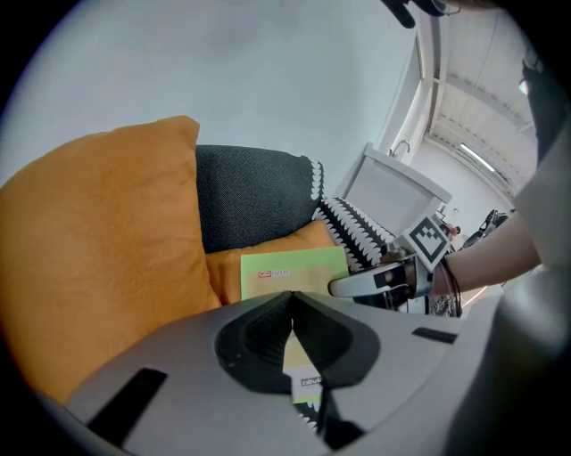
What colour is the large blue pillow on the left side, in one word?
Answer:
Orange
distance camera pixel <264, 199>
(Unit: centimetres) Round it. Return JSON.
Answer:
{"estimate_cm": 28}
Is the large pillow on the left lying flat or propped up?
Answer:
The large pillow on the left is propped up.
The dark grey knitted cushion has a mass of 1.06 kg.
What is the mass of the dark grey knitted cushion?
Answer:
The dark grey knitted cushion has a mass of 1.06 kg.
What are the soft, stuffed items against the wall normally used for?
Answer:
Resting or leaning on
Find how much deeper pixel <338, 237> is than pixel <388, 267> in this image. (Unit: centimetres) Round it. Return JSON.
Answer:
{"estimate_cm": 22}
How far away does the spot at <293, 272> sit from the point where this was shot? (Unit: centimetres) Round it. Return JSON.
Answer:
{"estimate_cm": 19}
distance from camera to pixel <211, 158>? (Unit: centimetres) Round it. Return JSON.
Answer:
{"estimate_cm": 19}
